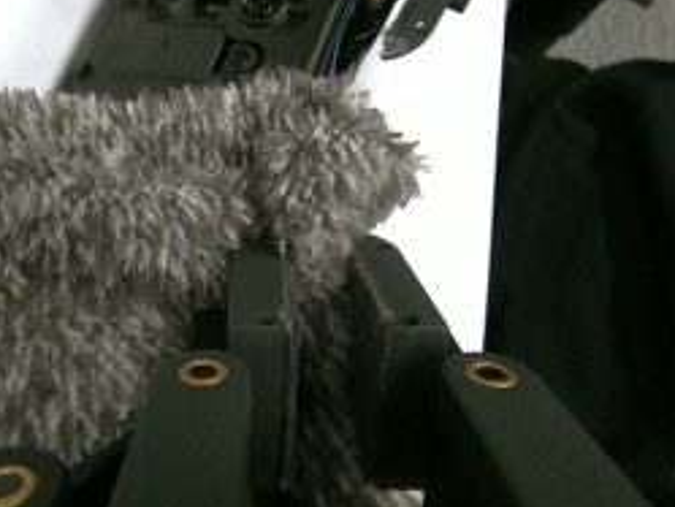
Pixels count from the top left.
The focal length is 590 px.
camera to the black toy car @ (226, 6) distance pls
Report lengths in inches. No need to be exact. 5 inches
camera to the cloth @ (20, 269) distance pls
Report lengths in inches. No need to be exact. 4 inches
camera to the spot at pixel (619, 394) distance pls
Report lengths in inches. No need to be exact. 11 inches
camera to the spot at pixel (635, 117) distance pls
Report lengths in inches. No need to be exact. 13 inches
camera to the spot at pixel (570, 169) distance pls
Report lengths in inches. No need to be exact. 12 inches
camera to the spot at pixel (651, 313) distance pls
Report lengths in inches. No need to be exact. 11 inches
